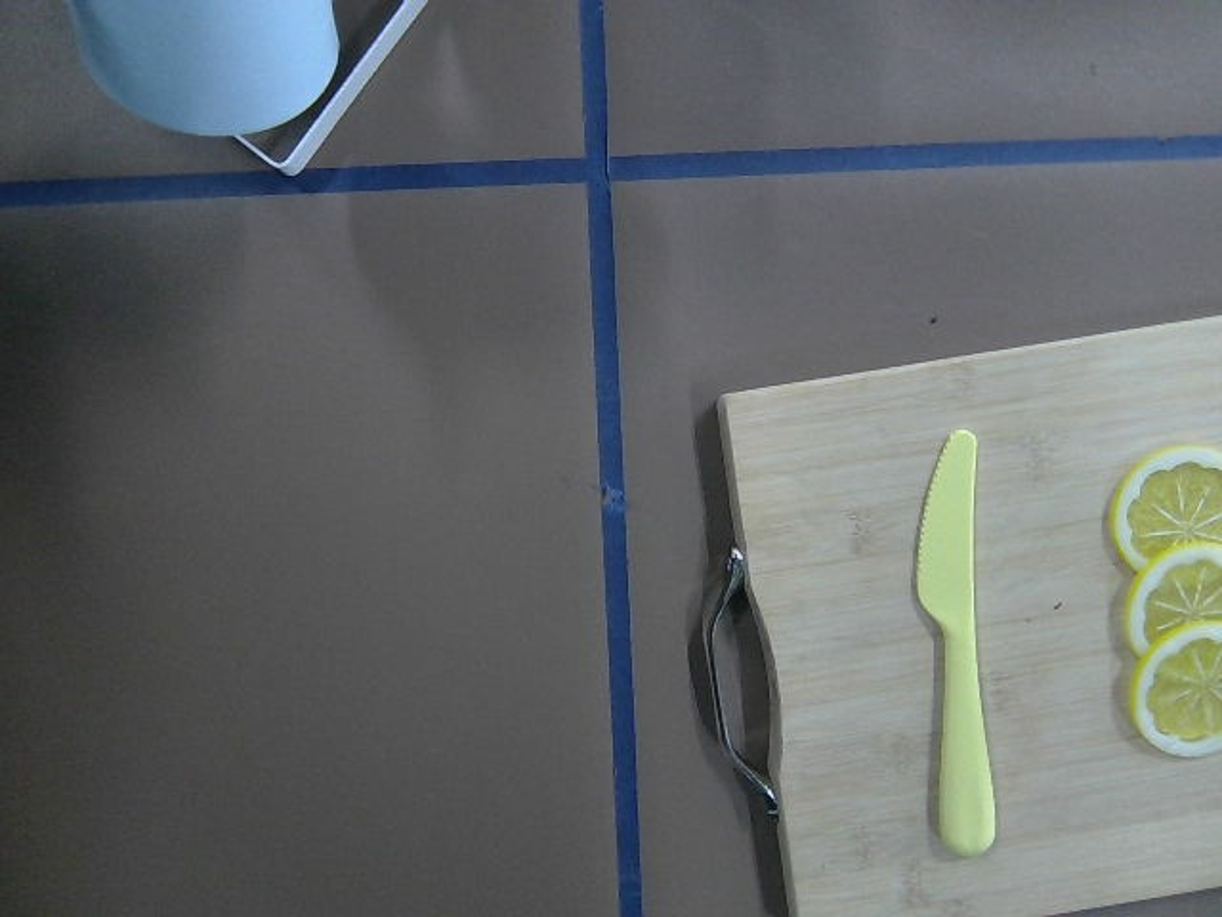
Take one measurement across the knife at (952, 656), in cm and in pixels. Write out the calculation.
Actual size ≈ 17.1 cm
Edge pixels: (942, 447), (963, 855)
Size in pixels = √((963 - 942)² + (855 - 447)²) = 409 px
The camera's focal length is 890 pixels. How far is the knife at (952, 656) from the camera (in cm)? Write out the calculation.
Distance from the camera = focal length × actual size / size in pixels = 890 × 17.1 / 409 = 37.2 cm
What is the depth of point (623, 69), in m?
0.36
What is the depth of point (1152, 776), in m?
0.38
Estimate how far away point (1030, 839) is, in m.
0.38
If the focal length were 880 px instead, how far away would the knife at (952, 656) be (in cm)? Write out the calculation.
Distance from the camera = focal length × actual size / size in pixels = 880 × 17.1 / 409 = 36.8 cm
